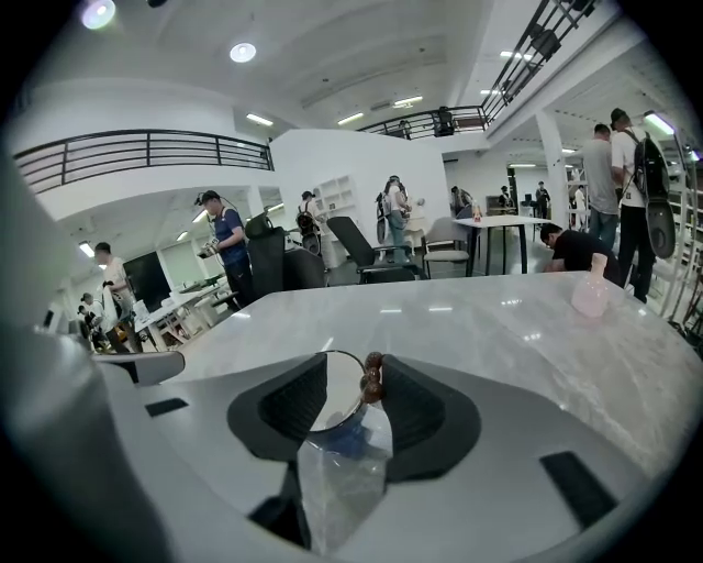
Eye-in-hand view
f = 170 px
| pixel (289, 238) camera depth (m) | 3.5 |
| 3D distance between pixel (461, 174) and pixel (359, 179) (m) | 2.8 |
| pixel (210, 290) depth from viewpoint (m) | 2.2 |
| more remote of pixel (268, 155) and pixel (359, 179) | pixel (268, 155) |
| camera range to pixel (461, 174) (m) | 3.3 |
